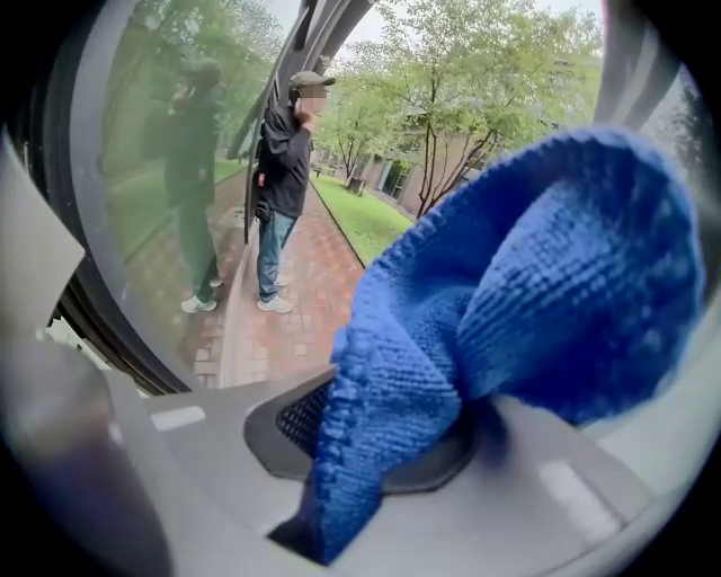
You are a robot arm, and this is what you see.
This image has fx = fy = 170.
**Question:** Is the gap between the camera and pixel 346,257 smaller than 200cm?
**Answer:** nope

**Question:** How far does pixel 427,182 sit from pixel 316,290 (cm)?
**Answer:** around 339.9cm

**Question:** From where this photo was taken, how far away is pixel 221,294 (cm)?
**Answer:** around 133.9cm

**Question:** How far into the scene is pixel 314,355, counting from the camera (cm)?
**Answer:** around 124.6cm

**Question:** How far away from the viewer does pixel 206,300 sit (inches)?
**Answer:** around 45.0in

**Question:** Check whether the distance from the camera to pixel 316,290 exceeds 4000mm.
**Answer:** nope

